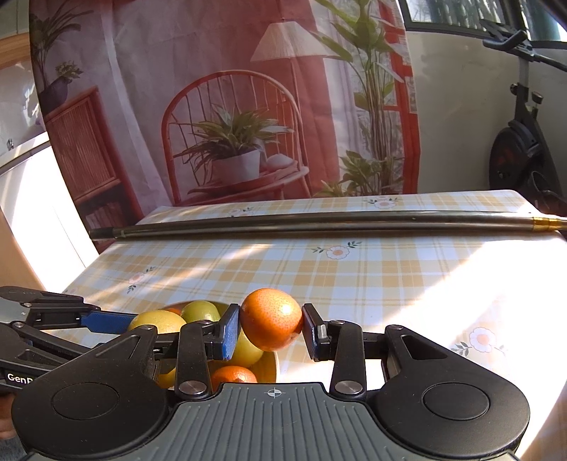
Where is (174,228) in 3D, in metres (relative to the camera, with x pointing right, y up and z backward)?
(-0.187, 0.039, -0.486)

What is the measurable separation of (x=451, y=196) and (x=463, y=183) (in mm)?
1014

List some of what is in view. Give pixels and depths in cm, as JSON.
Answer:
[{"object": "small orange", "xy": [270, 317], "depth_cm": 12.4}]

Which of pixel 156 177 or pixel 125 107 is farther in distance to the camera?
pixel 156 177

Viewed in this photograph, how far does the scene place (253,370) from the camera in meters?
0.21

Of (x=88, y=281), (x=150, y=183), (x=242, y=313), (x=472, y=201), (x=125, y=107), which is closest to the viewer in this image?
(x=242, y=313)

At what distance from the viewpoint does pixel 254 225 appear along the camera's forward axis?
0.42 meters

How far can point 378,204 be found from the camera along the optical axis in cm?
44.3

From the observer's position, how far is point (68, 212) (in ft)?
3.38

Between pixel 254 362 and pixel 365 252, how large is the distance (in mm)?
209

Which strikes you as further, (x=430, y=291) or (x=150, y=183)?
(x=150, y=183)

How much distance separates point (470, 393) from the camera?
0.04 meters

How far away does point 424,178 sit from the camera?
37.43 inches

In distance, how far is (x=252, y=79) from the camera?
2.056 ft

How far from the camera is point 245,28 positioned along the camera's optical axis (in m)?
0.54

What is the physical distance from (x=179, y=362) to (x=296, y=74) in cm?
79.5

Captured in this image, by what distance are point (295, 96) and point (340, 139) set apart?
0.21 m

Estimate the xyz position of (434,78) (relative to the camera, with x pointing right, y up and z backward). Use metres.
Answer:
(0.804, 0.836, -0.921)
